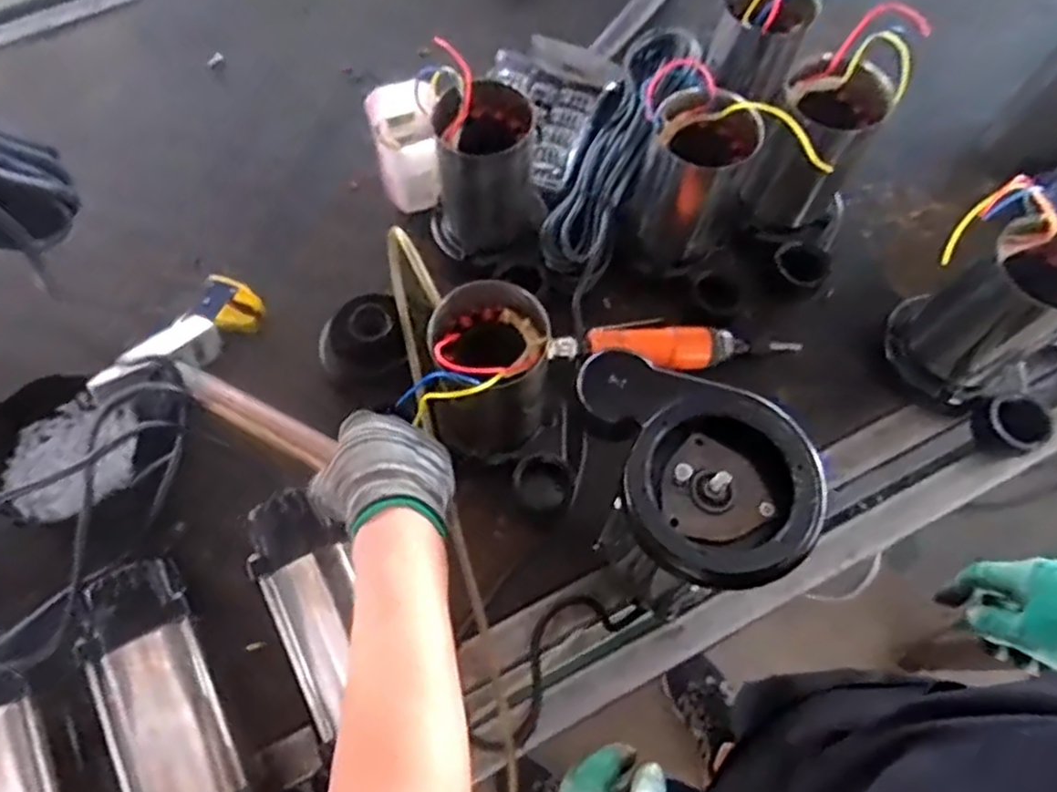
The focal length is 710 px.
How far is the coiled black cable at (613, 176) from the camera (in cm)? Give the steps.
Opposite edges: (680, 29), (560, 278)
Actual size ≈ 29.9 cm
Size in pixels = √((680 − 560)² + (278 − 29)²) = 276 px
Depth = focal length × actual size ÷ size in pixels = 710 × 29.9 ÷ 276 = 76.9 cm
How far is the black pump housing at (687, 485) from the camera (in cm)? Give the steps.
Opposite edges: (586, 358), (807, 556)
Actual size ≈ 18.6 cm
Size in pixels = √((807 − 586)² + (556 − 358)²) = 297 px
Depth = focal length × actual size ÷ size in pixels = 710 × 18.6 ÷ 297 = 44.5 cm
